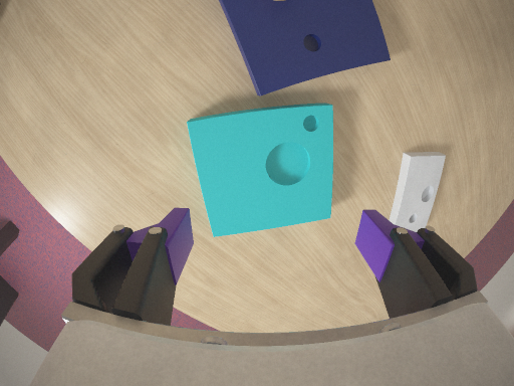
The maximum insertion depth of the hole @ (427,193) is 8 mm.
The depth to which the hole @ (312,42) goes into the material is 7 mm.
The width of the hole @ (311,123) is 13 mm.
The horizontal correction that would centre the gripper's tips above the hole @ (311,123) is 53 mm.
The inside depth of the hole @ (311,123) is 7 mm.
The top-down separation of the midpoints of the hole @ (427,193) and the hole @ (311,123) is 184 mm.
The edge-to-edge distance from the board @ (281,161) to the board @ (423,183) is 93 mm.
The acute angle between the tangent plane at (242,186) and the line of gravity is 90 deg.
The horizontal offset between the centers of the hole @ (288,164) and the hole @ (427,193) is 190 mm.
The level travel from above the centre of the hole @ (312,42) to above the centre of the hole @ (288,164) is 100 mm.
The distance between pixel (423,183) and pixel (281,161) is 177 mm.
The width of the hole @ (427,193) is 23 mm.
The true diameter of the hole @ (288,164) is 38 mm.
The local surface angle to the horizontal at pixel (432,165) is 0 deg.
